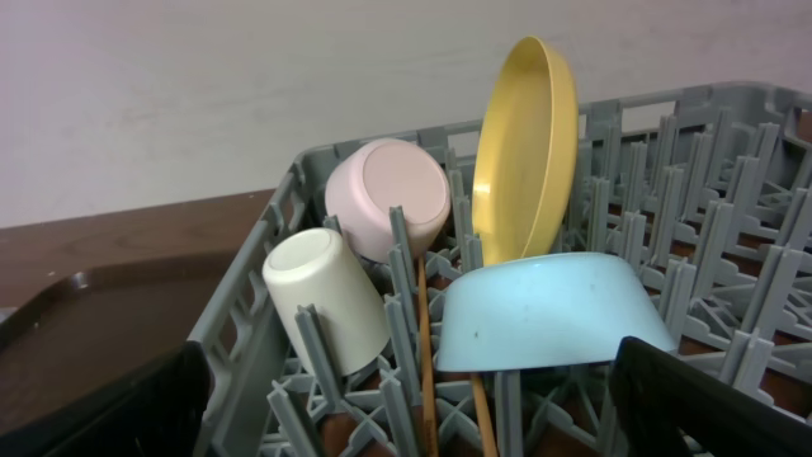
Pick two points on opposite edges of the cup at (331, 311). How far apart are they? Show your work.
Physical span: about 10.1 cm
Edge pixels: (293, 235), (360, 368)
Apparent span = sqrt((360 - 293)^2 + (368 - 235)^2) = 149 px
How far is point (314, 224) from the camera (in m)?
0.44
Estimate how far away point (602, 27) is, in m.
0.52
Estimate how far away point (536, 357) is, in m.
0.17
